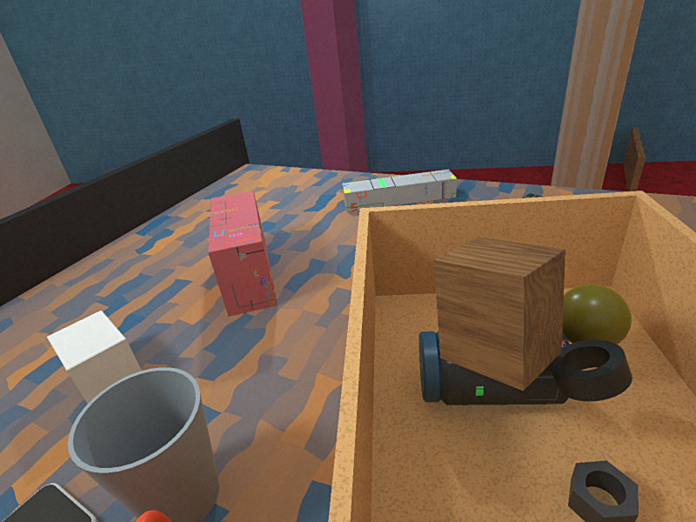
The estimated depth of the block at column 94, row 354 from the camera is 417 mm.
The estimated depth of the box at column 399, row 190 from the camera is 746 mm.
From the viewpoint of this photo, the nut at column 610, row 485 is 308 mm away.
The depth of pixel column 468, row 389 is 353 mm.
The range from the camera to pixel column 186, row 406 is 336 mm.
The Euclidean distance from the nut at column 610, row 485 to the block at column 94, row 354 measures 453 mm.
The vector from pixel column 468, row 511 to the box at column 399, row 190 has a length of 532 mm.
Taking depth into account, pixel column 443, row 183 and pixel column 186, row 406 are 563 mm apart.
